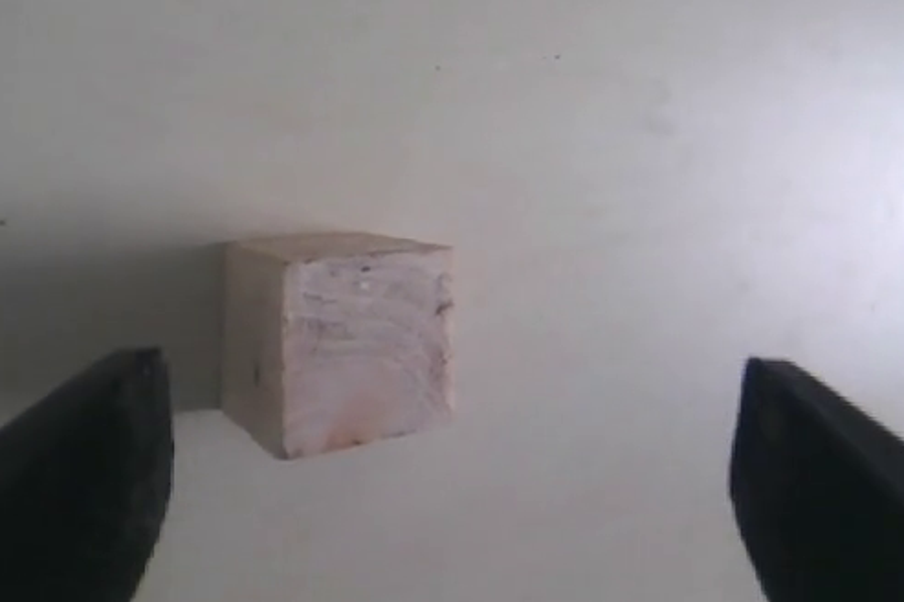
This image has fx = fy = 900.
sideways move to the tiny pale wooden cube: left by 2.5 centimetres
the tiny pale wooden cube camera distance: 18.2 centimetres
